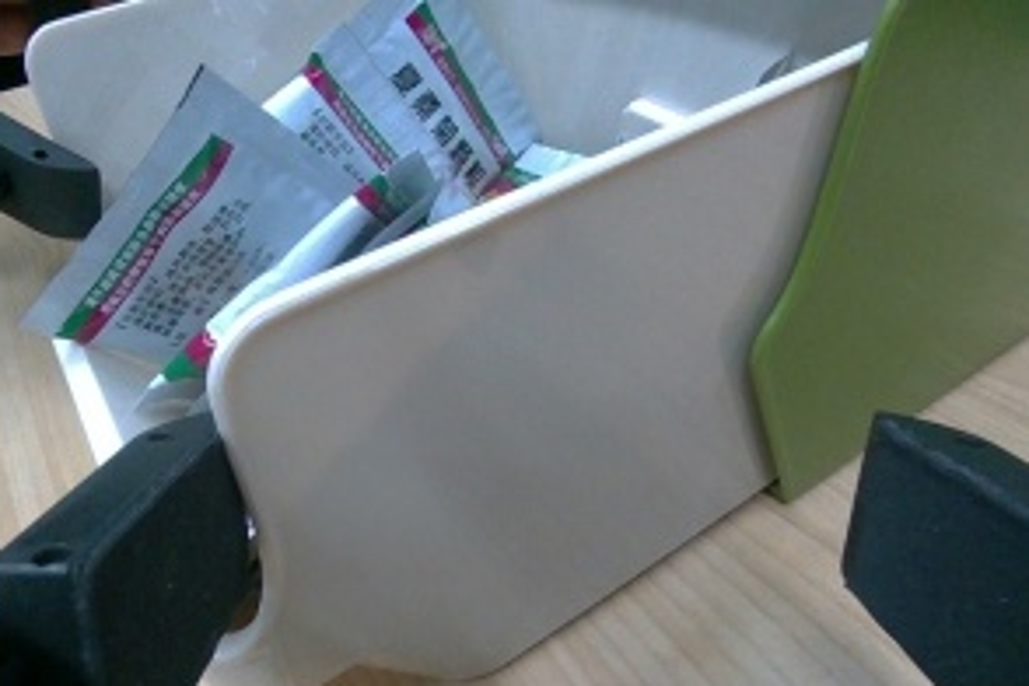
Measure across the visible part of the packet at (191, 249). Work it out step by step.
Actual size: about 6.7 cm
Opposite edges: (119, 351), (280, 126)
Apparent size = sqrt((280 - 119)^2 + (351 - 126)^2) = 277 px
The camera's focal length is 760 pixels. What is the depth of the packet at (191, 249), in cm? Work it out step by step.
Depth = focal length * actual size / apparent size = 760 * 6.7 / 277 = 18.4 cm
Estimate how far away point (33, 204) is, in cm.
18.0
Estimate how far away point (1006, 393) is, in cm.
21.8
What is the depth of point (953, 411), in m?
0.214
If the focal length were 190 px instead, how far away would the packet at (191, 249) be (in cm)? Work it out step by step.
Depth = focal length * actual size / apparent size = 190 * 6.7 / 277 = 4.6 cm
